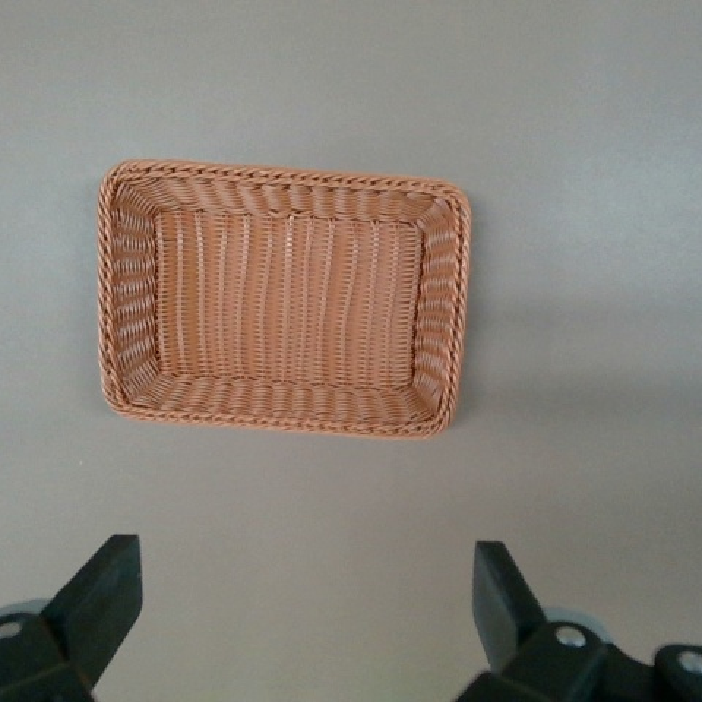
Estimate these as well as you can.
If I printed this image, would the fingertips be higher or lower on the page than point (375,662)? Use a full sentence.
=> In the image, the fingertips appear higher than point (375,662).
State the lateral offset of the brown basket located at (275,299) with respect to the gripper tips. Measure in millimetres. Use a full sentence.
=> The sideways correction needed to align the end effector with the brown basket located at (275,299) is 61 millimetres to the left.
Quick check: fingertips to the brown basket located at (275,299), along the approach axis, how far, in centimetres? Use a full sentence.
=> Depth-wise, along the approach, the brown basket located at (275,299) lies in front of the fingers by 43.3 centimetres.
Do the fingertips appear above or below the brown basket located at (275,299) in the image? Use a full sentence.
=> The fingertips appear below the brown basket located at (275,299) in the image.
